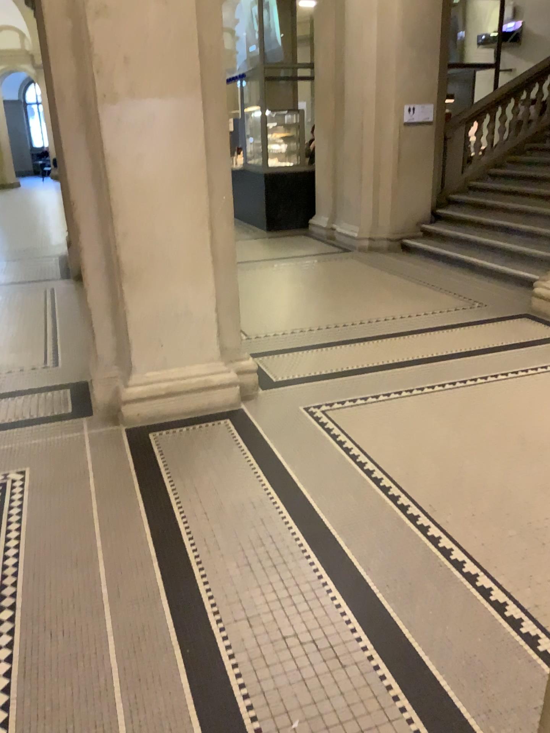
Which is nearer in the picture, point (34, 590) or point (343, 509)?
point (34, 590)

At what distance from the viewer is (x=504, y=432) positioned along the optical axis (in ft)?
10.7

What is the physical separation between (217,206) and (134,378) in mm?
1096

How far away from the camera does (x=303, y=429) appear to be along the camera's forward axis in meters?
3.39

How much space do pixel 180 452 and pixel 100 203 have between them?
1.41 m

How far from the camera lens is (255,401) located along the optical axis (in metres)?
3.78

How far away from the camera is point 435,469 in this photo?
2.93 metres

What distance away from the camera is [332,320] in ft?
16.2

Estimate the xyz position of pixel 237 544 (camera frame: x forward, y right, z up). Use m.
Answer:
(2.47, -0.15, -0.75)

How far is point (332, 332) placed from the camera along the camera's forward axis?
475 cm

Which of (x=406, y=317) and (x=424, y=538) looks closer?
(x=424, y=538)

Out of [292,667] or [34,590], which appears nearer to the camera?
[292,667]

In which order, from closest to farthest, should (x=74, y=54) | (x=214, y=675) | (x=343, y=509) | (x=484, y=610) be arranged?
(x=214, y=675) < (x=484, y=610) < (x=343, y=509) < (x=74, y=54)

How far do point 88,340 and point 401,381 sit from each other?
2.50 metres

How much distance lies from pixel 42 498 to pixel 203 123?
2045mm

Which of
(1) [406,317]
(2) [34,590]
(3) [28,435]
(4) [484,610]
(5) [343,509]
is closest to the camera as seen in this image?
(4) [484,610]

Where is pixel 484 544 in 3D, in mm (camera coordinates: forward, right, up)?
(2396, 823, -726)

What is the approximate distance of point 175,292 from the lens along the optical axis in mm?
3467

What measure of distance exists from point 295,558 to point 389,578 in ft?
1.20

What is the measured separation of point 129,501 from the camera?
2.78 meters

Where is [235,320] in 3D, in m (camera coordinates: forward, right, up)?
(3.87, -0.25, 0.24)

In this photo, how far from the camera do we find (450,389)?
12.5 ft

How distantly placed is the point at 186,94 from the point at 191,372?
59.9 inches
